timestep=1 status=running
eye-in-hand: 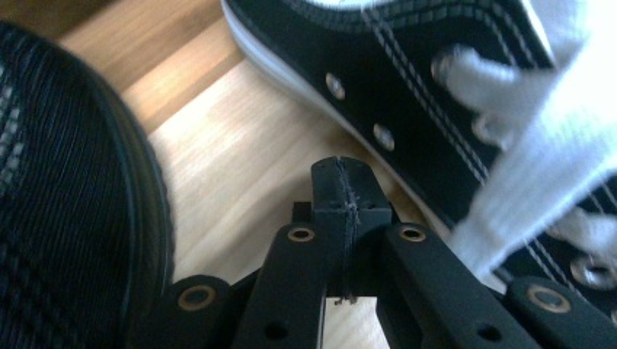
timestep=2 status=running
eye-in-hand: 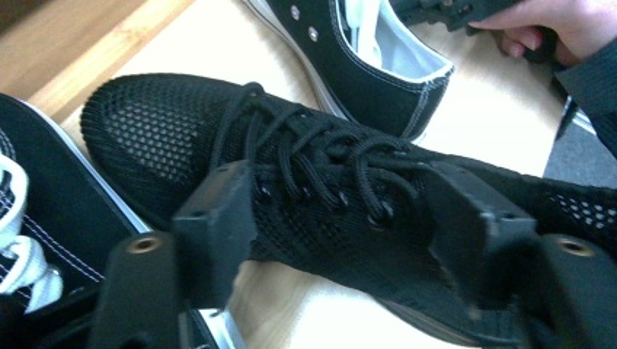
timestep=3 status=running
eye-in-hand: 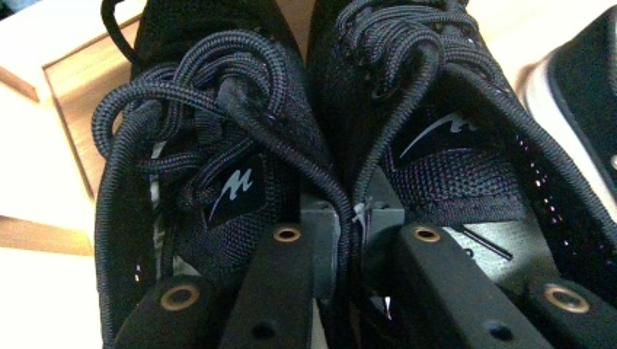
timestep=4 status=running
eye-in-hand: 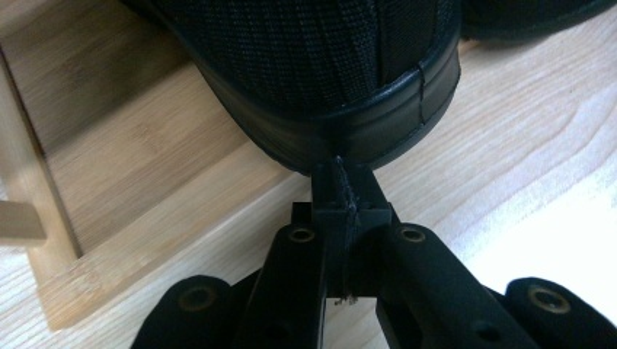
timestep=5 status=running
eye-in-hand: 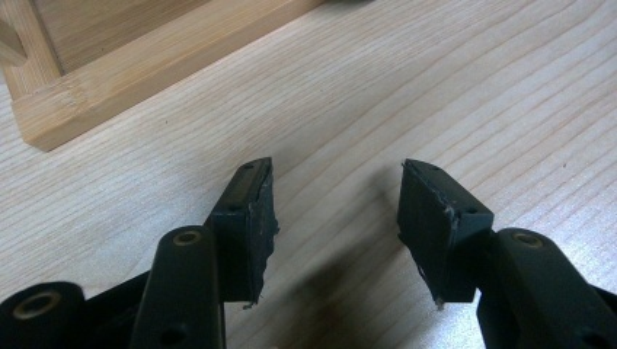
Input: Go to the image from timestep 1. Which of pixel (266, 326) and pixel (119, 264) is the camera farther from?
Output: pixel (119, 264)
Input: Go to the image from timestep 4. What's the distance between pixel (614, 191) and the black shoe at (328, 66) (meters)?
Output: 0.121
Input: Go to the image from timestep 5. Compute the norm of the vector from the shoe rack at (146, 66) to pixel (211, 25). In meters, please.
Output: 0.031
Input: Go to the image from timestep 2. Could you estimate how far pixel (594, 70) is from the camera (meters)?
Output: 0.225
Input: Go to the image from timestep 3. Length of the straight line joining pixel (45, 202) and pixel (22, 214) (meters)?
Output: 0.017
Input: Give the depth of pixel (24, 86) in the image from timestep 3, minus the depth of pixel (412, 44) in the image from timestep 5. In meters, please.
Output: 0.107
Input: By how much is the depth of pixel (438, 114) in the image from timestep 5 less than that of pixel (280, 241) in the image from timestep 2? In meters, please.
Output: 0.025
